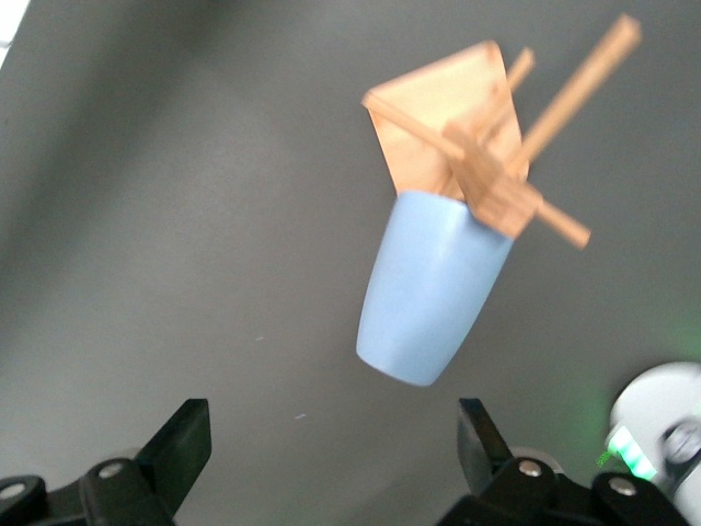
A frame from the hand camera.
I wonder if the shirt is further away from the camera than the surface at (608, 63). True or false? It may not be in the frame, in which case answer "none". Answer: none
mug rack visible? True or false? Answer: False.
Looking at this photo, would you say the cup is nearer to the camera than the surface at (1, 242)? True or false? It may not be in the frame, in which case answer "none". Answer: True.
what depth is the surface at (449, 258) at
Answer in centimetres. A rough figure will do. Don't use digits. Answer: Twenty-four centimetres.
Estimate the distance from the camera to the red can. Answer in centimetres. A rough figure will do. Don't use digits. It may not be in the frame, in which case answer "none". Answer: none
Guess how far the surface at (414, 332) is from the lens. Answer in centimetres. A rough figure will do. Don't use digits. Answer: Twenty-five centimetres.
